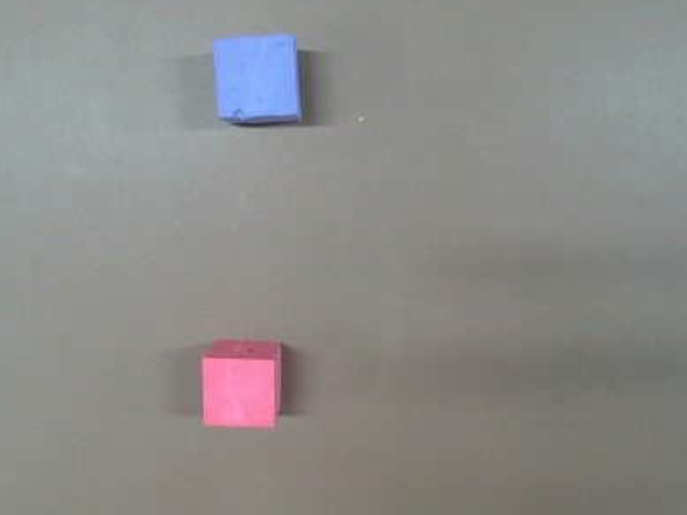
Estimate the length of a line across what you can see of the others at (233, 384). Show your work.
Physical size ≈ 6.6 cm
Opposite edges: (202, 384), (282, 384)
Apparent size = 282 − 202 = 80 px
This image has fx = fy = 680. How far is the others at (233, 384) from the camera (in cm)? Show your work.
Depth = focal length × physical size / apparent size = 680 × 6.6 / 80 = 56.1 cm
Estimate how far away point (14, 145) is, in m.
0.58
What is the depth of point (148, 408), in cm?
62.9
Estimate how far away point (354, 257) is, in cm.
59.9
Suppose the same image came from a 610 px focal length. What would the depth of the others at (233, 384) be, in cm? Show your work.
Depth = focal length × physical size / apparent size = 610 × 6.6 / 80 = 50.3 cm
